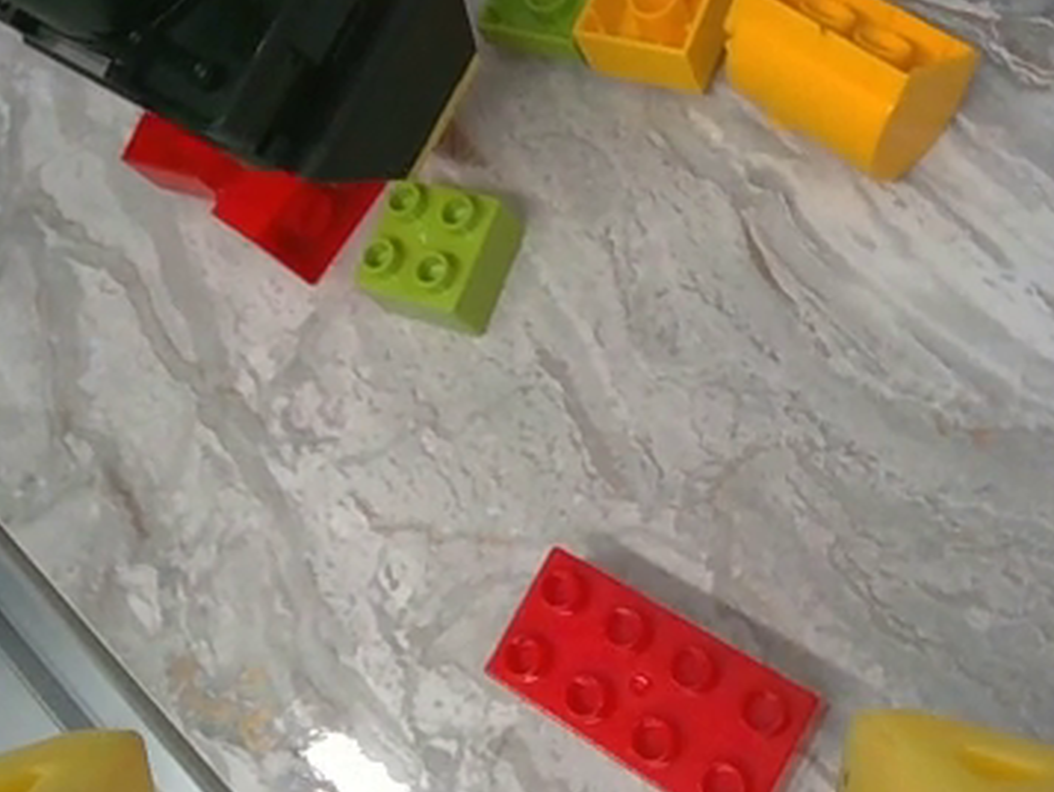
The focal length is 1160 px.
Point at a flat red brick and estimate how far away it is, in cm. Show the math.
Position in the image: (656, 695)
Endpoints: (514, 617), (788, 774)
Apparent span = sqrt((788 - 514)^2 + (774 - 617)^2) = 316 px
Actual span ≈ 6.4 cm
Distance = focal length * actual span / apparent span = 1160 * 6.4 / 316 = 23.5 cm
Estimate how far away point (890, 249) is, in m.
0.265
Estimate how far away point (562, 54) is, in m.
0.311
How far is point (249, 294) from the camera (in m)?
0.333
